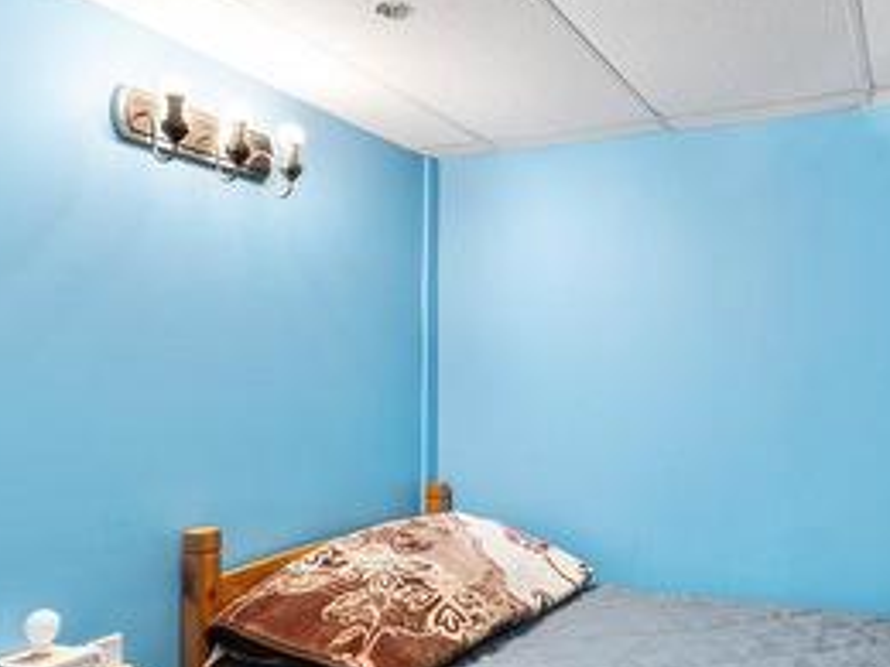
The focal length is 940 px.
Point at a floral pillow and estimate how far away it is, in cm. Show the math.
Pixel: (402, 596)
Opposite edges: (210, 634), (587, 566)
Apparent span = √((587 - 210)² + (634 - 566)²) = 383 px
Physical span ≈ 75.6 cm
Depth = focal length · physical span / apparent span = 940 · 75.6 / 383 = 185.5 cm
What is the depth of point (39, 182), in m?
1.59
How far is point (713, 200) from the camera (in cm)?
233.7
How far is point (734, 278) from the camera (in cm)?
231.8
